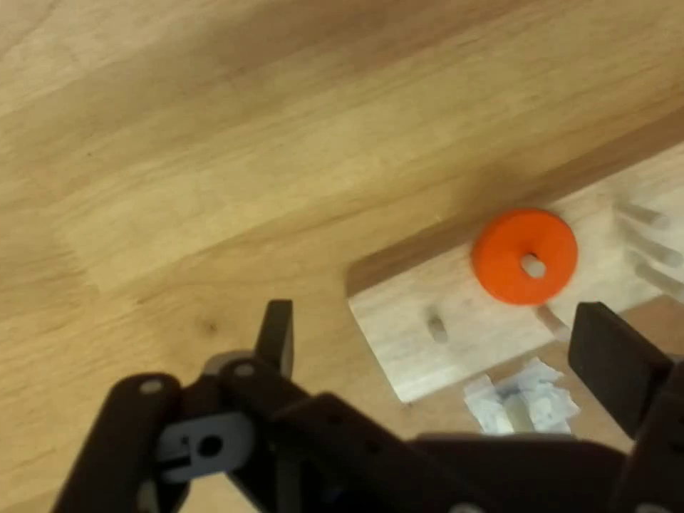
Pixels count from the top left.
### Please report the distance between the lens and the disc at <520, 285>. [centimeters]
19.6

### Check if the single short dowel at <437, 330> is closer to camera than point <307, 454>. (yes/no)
No.

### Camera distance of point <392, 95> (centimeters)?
19.4

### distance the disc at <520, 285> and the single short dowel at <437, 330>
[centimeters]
3.7

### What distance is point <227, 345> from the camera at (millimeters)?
223

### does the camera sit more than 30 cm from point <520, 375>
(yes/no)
No.

